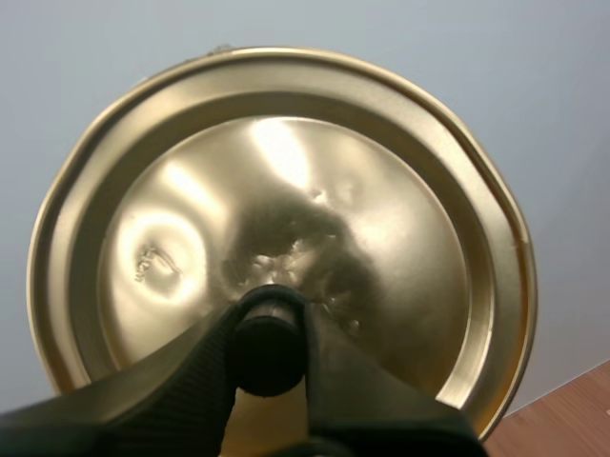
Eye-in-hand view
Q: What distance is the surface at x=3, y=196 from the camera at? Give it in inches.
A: About 12.4 in
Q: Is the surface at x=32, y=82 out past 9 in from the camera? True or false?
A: True
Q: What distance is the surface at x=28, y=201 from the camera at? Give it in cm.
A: About 31.8 cm
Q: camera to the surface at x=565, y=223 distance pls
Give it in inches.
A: About 17.7 in
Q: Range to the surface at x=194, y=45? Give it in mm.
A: About 301 mm
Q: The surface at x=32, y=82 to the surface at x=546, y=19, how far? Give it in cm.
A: About 45.4 cm
